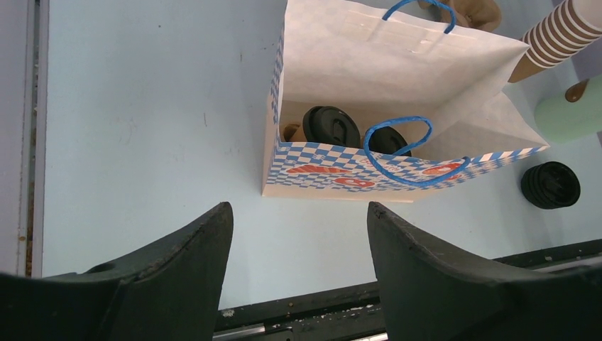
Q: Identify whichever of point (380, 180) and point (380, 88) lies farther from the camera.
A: point (380, 88)
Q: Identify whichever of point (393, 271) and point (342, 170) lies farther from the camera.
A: point (342, 170)
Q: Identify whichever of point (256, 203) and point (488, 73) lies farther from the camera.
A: point (256, 203)
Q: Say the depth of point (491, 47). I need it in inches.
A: 13.6
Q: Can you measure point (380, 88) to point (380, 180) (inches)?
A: 6.5
